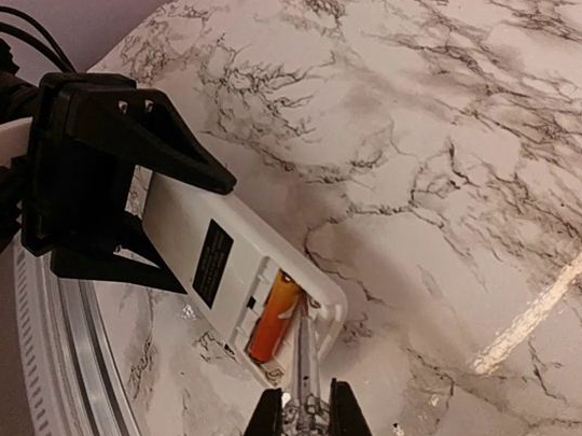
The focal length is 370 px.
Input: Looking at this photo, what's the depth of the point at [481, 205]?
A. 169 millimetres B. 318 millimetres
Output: A
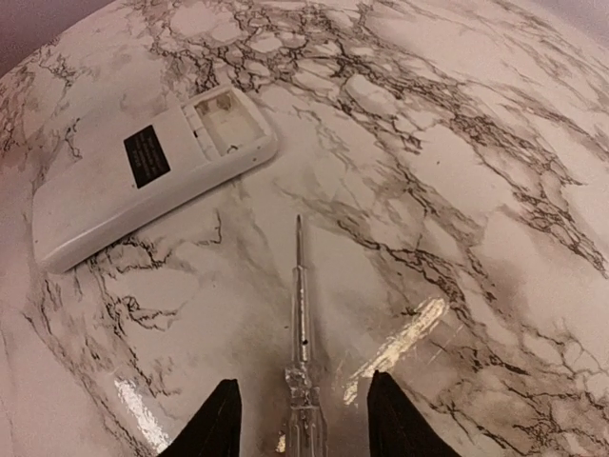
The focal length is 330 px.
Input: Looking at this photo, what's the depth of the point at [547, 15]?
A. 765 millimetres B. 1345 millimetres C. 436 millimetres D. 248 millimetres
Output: D
